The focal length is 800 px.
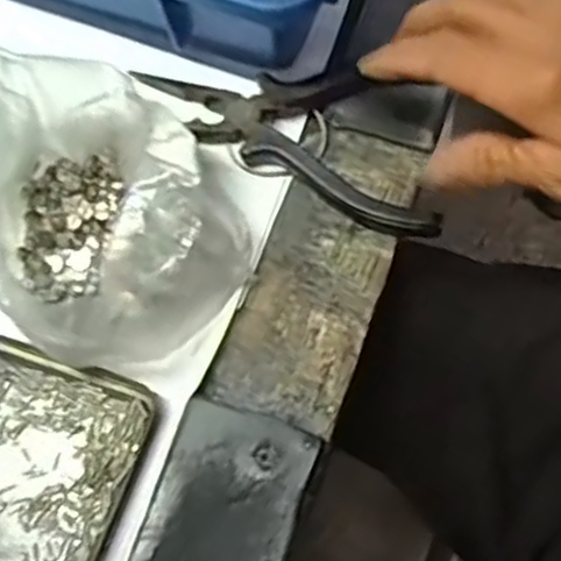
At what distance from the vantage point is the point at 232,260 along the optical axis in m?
0.34

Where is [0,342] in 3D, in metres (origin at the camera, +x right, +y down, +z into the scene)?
(-0.118, 0.026, 0.339)

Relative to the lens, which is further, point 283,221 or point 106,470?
point 283,221

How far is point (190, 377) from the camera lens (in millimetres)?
330

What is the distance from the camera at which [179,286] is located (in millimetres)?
335

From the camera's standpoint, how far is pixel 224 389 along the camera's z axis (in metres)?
0.33

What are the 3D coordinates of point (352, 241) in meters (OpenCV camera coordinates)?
(0.032, -0.017, 0.358)

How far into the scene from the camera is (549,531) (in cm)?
39.5

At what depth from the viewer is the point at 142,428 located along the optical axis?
0.32 metres

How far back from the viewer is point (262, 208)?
1.197 feet

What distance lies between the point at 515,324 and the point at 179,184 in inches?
7.26

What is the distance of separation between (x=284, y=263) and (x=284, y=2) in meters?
0.11

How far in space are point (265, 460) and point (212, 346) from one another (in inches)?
2.18

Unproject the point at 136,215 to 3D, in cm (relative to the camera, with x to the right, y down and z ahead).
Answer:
(-6.0, -2.7, 34.0)

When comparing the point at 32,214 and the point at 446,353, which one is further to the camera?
the point at 446,353

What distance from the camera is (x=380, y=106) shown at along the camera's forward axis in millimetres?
377

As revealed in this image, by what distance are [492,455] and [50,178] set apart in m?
0.25

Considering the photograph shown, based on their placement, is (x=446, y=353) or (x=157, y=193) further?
(x=446, y=353)

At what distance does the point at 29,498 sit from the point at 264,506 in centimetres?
9.6

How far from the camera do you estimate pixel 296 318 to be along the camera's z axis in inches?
13.55

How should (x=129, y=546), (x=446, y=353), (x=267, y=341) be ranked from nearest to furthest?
(x=129, y=546), (x=267, y=341), (x=446, y=353)

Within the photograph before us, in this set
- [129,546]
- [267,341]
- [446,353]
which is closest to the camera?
[129,546]

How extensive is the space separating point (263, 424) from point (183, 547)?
5.6 cm
